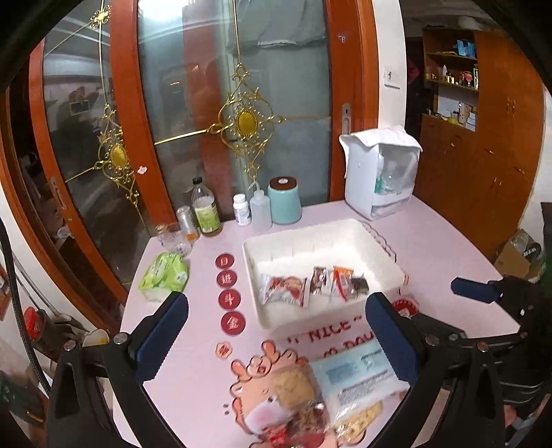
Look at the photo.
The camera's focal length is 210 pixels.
1. Find the depth of the spot at pixel <413, 250>.
0.551 meters
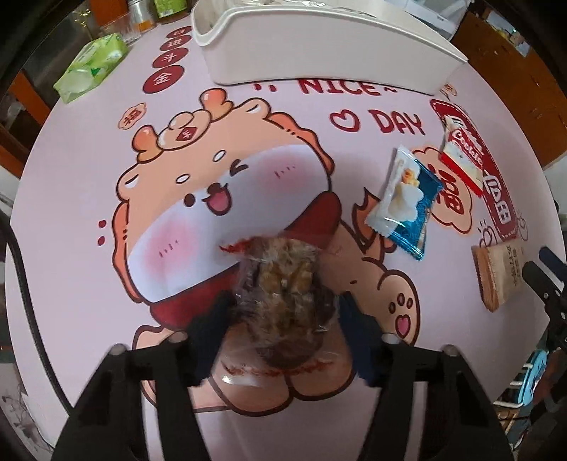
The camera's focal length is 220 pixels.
2. Find the depth of the spot at pixel <206, 151>.
0.149 meters
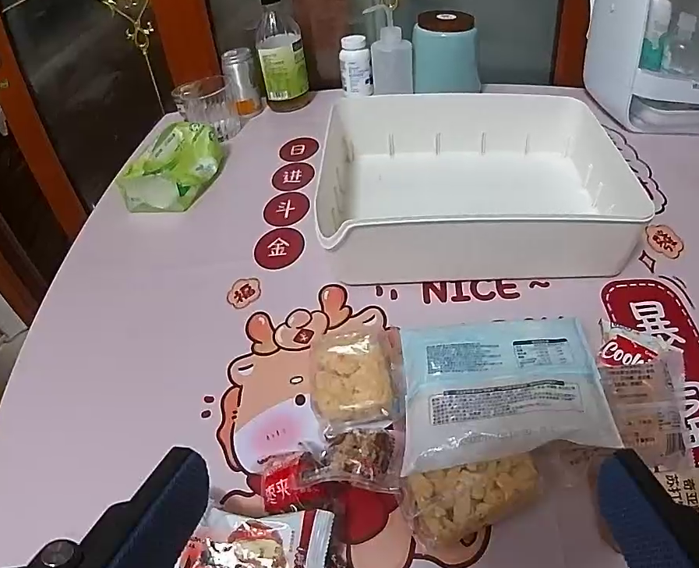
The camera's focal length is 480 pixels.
3. Find the depth of the spot at pixel <631, 23>.
0.502 meters
